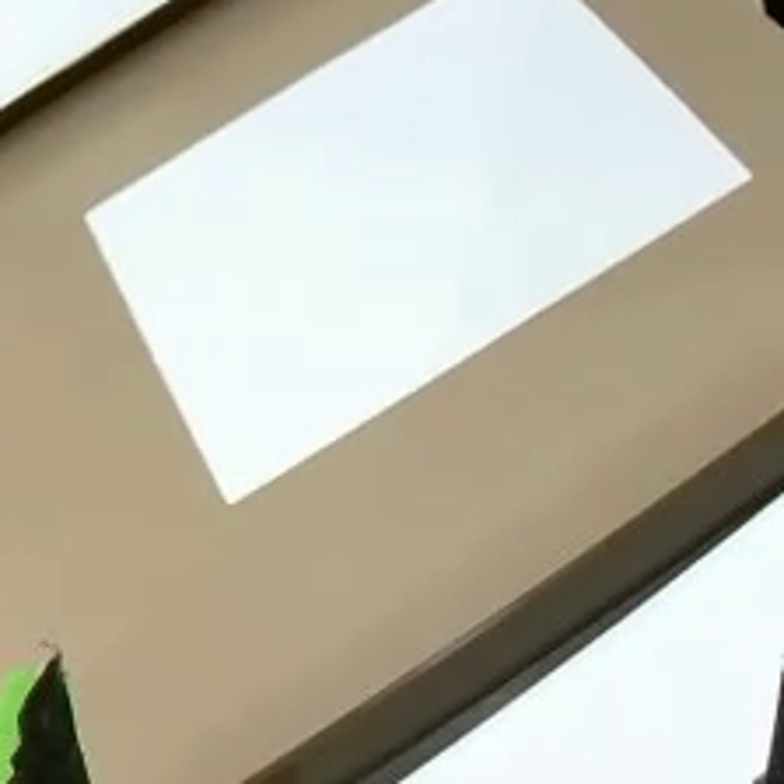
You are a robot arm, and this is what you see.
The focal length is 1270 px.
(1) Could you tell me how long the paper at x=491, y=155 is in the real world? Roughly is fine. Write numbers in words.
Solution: Twelve inches.
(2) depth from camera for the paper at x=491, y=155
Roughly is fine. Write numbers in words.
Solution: Twenty-five inches.
